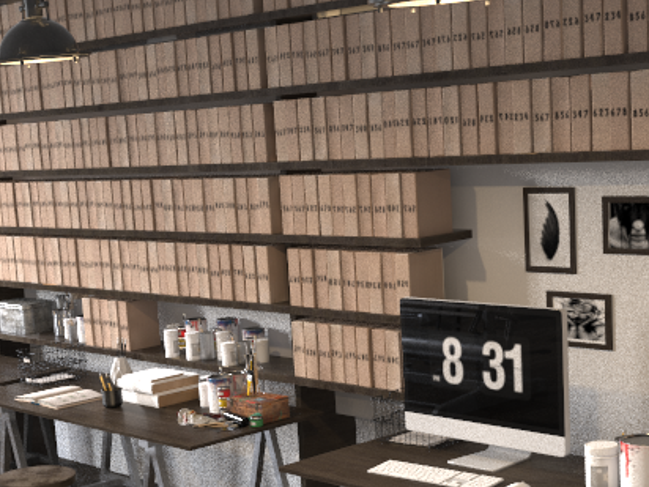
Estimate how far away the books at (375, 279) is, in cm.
506.5
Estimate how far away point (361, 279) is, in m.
5.088
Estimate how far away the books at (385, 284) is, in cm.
500.7
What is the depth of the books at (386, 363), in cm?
507.1
